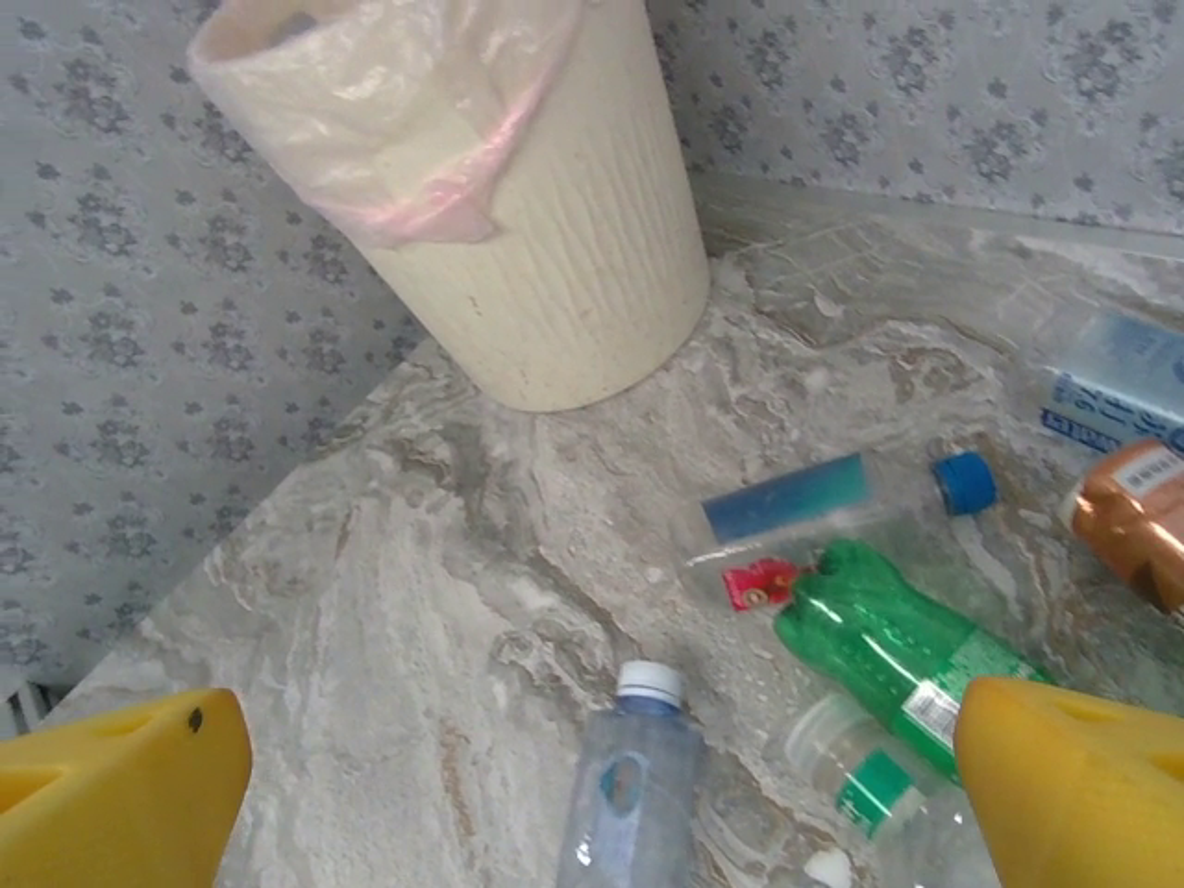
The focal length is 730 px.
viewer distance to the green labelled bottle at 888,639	30.5 centimeters
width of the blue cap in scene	2.6 centimeters
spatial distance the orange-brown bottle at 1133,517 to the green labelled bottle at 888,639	11.4 centimeters
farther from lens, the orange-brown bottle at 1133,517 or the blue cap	the blue cap
